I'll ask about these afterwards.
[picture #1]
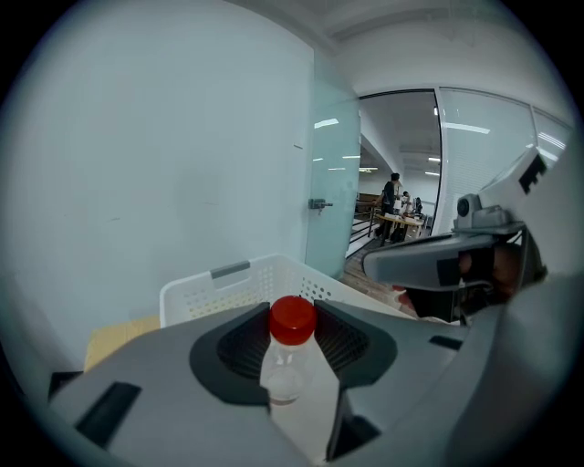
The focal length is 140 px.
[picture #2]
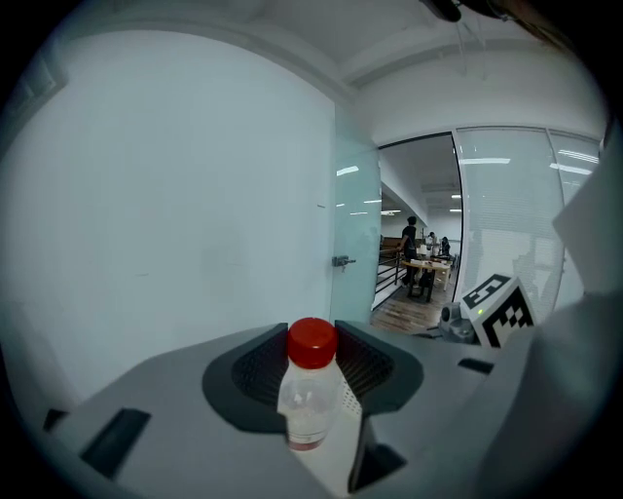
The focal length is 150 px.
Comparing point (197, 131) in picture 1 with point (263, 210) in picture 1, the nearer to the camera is point (197, 131) in picture 1.
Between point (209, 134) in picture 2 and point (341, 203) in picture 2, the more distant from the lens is point (341, 203) in picture 2.
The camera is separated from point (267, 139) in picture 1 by 0.720 metres.
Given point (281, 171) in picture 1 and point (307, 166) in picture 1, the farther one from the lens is point (307, 166) in picture 1.
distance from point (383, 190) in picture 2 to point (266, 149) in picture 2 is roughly 2.487 metres
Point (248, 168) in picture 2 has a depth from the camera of 0.686 metres.
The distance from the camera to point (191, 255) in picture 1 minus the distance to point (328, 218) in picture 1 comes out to -0.616 metres.
